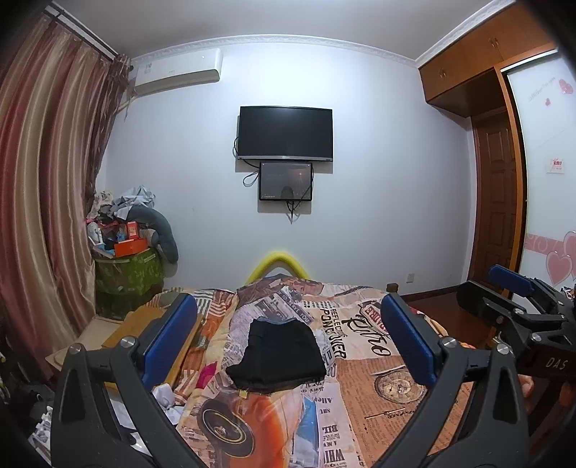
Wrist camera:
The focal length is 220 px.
Input: Tell me the distance from the camera to the bed seen at (364, 403).
Output: 0.36 m
Input: Work out how far pixel (275, 323) is from the air conditioner seen at (176, 72).
Output: 1.99 m
Input: How far back from the lens is the smaller screen seen at (285, 181)?
Output: 1.61 m
Input: When you look at this picture and think about how far things are from the camera, which would you say is nearer, pixel (275, 323) or the dark television seen at (285, 132)?
Output: Pixel (275, 323)
Input: The smaller screen seen at (285, 181) from the bed seen at (364, 403), distance?
Output: 1.47 m
Input: Of pixel (172, 191) and pixel (139, 250), which is a longer way from the camera?
Output: Pixel (172, 191)
Input: Estimate the camera's range to the air conditioner seen at (176, 72).
Output: 1.33 m
Input: Depth of pixel (257, 204) from the viewer?
Output: 1.69 m
